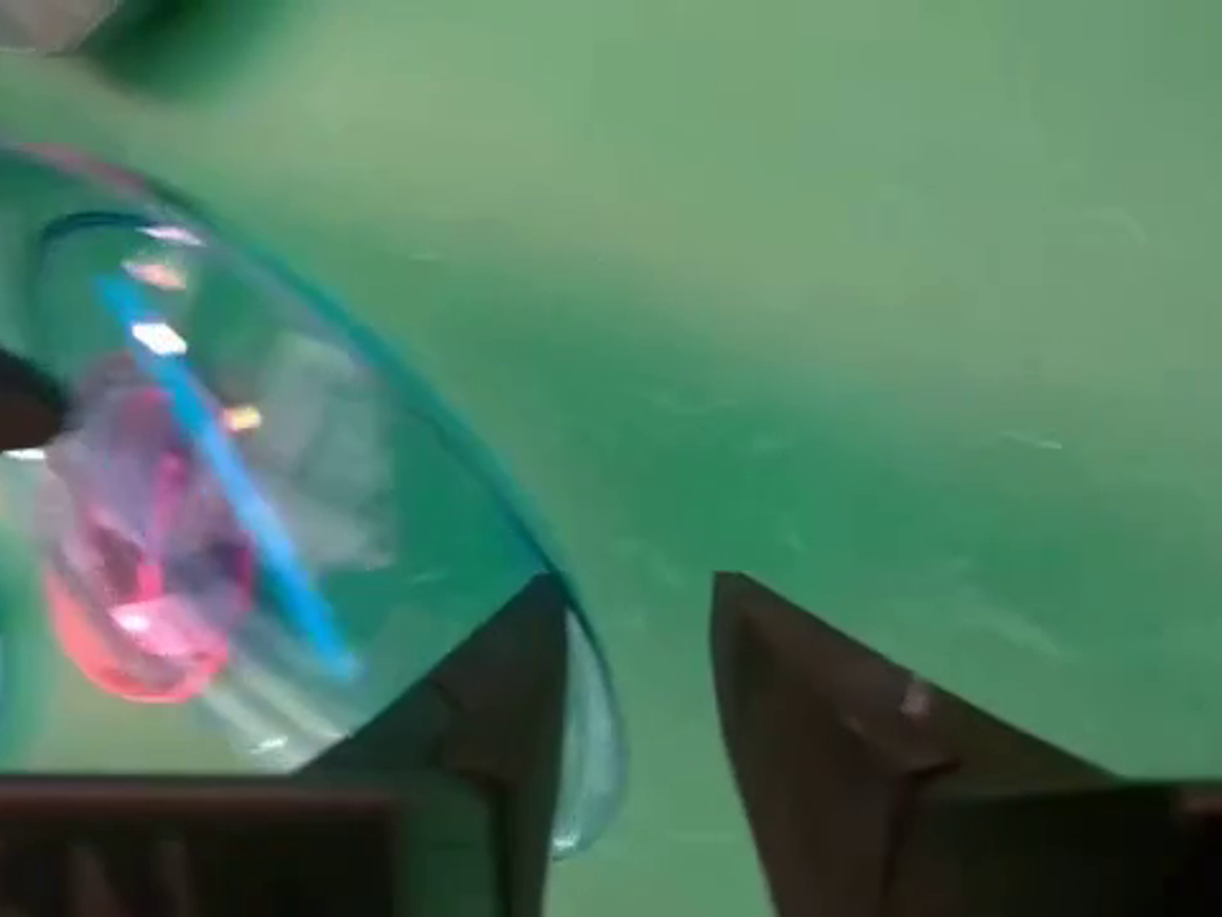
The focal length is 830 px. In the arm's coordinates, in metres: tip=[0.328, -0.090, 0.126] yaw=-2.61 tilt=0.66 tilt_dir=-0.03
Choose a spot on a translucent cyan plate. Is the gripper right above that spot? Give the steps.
Translucent cyan plate: pixel (266, 518)
Where the gripper would land: (867, 522)
Gap right in the image ≈ -0.235 m
Gap up in the image ≈ -0.010 m
Image right, in the arm's axes = (cos(yaw), sin(yaw)) = (cos(-2.61), sin(-2.61)) = (-0.862, -0.507)
Image up, in the arm's axes = (-sin(yaw), cos(yaw)) = (0.507, -0.862)
Move = gap right × image right + gap up × image up = -0.235 × (-0.862, -0.507) + (-0.010) × (0.507, -0.862) = (0.197, 0.128) m
New position = tip + move = (0.328, -0.090) + (0.197, 0.128) = (0.525, 0.038) m
Length of the move = √(0.197² + 0.128²) = 0.235 m
Lined up (within 0.02 m)? 0.235 ≥ 0.02, so no
